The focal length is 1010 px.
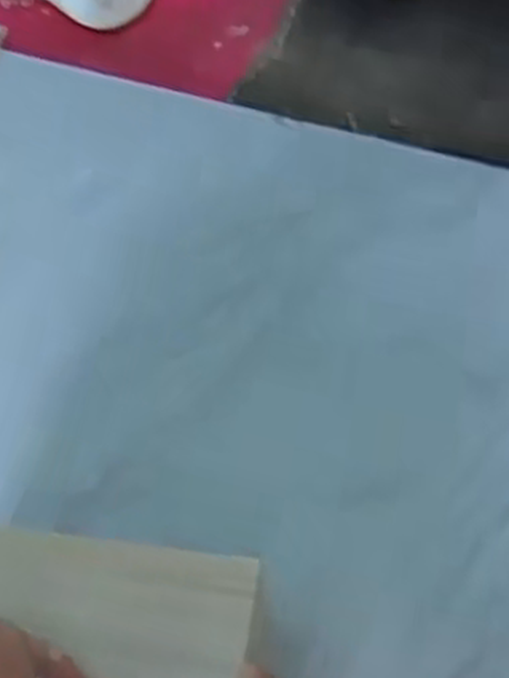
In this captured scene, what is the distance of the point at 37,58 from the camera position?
0.498m

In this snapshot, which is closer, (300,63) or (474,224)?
(474,224)

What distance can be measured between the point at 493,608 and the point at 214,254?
18.1 centimetres

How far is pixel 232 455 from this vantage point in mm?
388

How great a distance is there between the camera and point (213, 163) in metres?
0.455

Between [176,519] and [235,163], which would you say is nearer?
[176,519]

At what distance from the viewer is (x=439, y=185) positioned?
449 mm

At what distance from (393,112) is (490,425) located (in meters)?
0.182

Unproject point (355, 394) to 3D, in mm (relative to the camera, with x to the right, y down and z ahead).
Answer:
(40, 22, 398)

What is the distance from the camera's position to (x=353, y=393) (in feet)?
1.309

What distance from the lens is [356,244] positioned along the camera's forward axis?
0.434 meters

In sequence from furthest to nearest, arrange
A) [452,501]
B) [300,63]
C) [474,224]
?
[300,63]
[474,224]
[452,501]

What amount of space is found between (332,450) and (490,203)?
13.9 centimetres

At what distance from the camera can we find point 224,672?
0.289 m

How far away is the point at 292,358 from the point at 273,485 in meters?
0.054

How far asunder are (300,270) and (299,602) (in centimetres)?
13.8

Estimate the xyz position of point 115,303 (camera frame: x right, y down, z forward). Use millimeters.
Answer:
(-56, -15, 417)

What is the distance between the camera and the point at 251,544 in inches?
14.70

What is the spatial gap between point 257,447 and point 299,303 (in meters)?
0.066

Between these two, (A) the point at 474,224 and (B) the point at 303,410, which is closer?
(B) the point at 303,410

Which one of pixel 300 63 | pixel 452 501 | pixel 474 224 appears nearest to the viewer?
pixel 452 501

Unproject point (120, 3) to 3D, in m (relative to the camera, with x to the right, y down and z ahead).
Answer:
(-0.069, -0.173, 0.514)

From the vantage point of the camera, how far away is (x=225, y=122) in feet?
1.540
